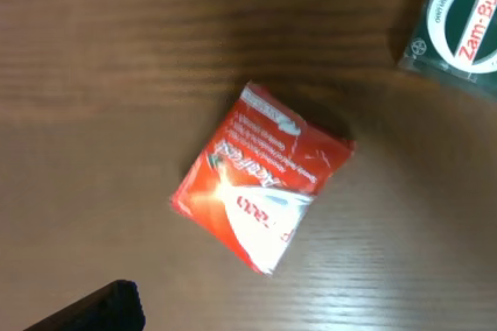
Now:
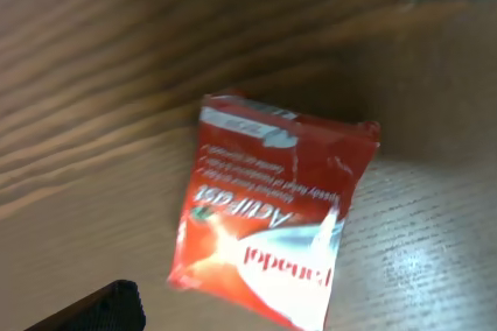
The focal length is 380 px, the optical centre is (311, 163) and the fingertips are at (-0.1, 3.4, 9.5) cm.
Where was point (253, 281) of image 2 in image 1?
[234, 222]
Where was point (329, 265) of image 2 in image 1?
[293, 226]
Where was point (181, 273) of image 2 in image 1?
[181, 199]
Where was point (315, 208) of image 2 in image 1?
[297, 181]
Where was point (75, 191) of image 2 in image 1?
[115, 117]
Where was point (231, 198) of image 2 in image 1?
[241, 156]
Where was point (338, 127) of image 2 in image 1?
[330, 134]
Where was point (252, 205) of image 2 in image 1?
[254, 166]
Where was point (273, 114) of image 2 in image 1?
[289, 110]
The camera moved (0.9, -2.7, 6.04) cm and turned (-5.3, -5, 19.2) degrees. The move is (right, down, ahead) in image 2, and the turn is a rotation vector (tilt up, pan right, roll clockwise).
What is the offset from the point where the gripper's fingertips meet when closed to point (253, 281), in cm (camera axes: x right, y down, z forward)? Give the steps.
In image 1: (234, 222)
Lens distortion: small
Corrected for the turn = (234, 222) rotated by (5.3, 5, -19.2) degrees = (285, 203)
Parallax in y = 203 − 281 = -78 px
Pixels from centre = 203 − 163 = 40 px
Depth = (focal length × move down − pixels from centre × move ahead) / parallax = (380 × (-2.7) − 40 × 6.04) / (-78) = (-1026 − 241.6) / (-78) = -1267.6 / (-78) = 16.3 cm
Right of the camera = (x − centre x) × depth / focal length = (253 − 311) × 16.3 / 380 = -2.5 cm
Down from the camera = (y − centre y) × depth / focal length = (281 − 163) × 16.3 / 380 = 5.1 cm
From the fingertips = (right, down, depth) − fingertips = (-2.5, 5.1, 16.3) − (-0.1, 3.4, 9.5) = (-2.4, 1.7, 6.8) cm
Would the fingertips close on that exact spot? no
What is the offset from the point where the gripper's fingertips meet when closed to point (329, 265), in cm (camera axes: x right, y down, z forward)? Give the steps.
In image 1: (293, 226)
Lens distortion: small
Corrected for the turn = (293, 226) rotated by (5.3, 5, -19.2) degrees = (341, 188)
Parallax in y = 188 − 265 = -77 px
Pixels from centre = 188 − 163 = 25 px
Depth = (focal length × move down − pixels from centre × move ahead) / parallax = (380 × (-2.7) − 25 × 6.04) / (-77) = (-1026 − 151) / (-77) = -1177 / (-77) = 15.3 cm
Right of the camera = (x − centre x) × depth / focal length = (329 − 311) × 15.3 / 380 = 0.7 cm
Down from the camera = (y − centre y) × depth / focal length = (265 − 163) × 15.3 / 380 = 4.1 cm
From the fingertips = (right, down, depth) − fingertips = (0.7, 4.1, 15.3) − (-0.1, 3.4, 9.5) = (0.8, 0.7, 5.8) cm
Would the fingertips close on that exact spot? no
